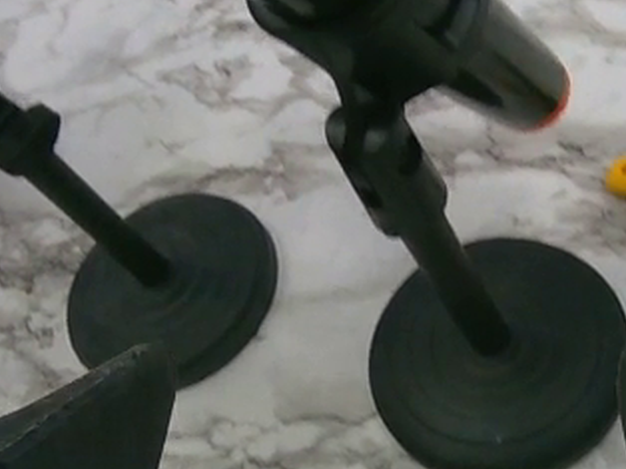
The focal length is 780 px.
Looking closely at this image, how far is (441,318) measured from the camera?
0.333 m

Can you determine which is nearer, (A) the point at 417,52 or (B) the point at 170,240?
(A) the point at 417,52

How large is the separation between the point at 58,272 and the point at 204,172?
9.8 centimetres

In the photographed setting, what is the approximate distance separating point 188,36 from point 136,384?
0.432 metres

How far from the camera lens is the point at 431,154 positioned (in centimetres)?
40.8

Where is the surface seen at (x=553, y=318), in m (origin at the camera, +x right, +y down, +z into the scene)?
(0.099, 0.035, 0.313)

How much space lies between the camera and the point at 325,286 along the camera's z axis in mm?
388

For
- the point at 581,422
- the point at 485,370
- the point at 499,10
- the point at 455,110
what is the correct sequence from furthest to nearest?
the point at 455,110 > the point at 485,370 > the point at 581,422 > the point at 499,10

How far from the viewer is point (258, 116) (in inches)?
18.51

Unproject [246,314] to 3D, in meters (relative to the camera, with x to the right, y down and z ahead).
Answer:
(-0.031, 0.038, 0.381)

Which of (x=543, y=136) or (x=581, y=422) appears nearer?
(x=581, y=422)

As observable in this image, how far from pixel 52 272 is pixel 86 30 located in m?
0.205

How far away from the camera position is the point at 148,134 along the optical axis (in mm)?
497

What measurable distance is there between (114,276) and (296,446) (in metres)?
0.135

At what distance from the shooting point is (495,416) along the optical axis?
302 millimetres

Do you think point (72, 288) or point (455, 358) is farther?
point (72, 288)

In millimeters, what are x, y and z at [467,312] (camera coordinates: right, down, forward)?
(57, 29, 283)

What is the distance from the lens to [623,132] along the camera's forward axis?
371mm

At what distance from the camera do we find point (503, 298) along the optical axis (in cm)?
32.6

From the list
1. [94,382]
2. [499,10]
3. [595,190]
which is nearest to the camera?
[94,382]

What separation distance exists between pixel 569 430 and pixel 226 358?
167mm

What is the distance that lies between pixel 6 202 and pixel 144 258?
16.6 cm

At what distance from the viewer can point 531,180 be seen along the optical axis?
376 mm
